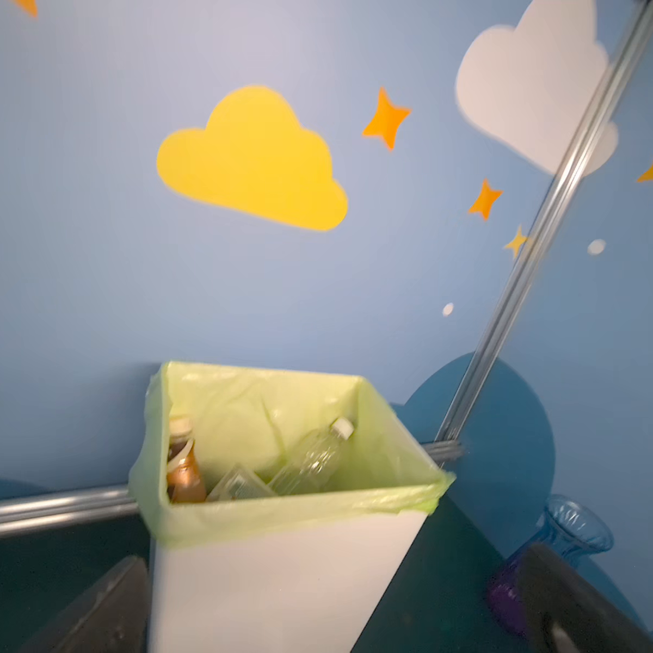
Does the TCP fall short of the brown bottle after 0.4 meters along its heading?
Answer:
No.
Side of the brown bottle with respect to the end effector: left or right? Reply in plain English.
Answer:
I'd say left.
